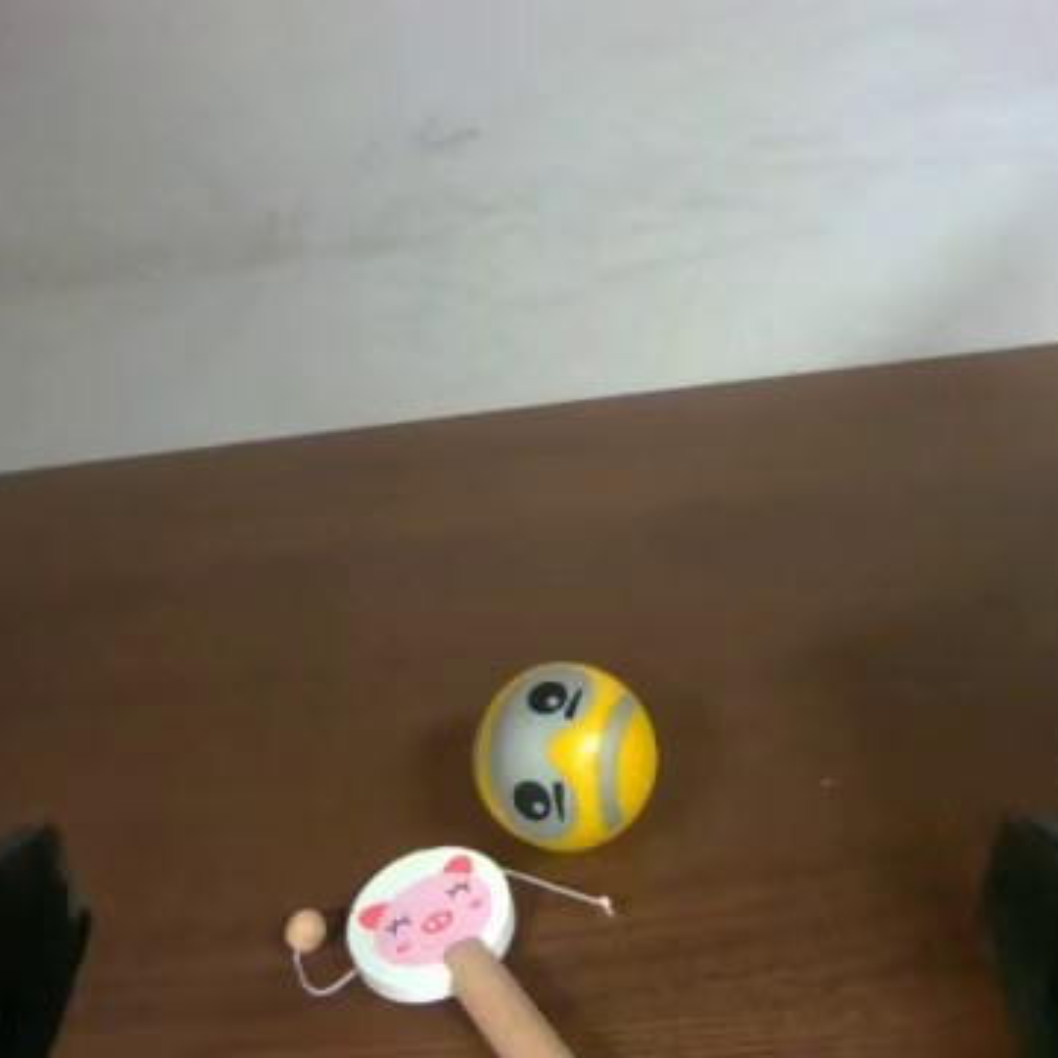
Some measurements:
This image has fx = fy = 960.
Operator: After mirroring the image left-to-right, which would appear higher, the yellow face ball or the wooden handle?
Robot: the yellow face ball
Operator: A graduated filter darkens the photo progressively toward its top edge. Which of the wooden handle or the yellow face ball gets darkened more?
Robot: the yellow face ball
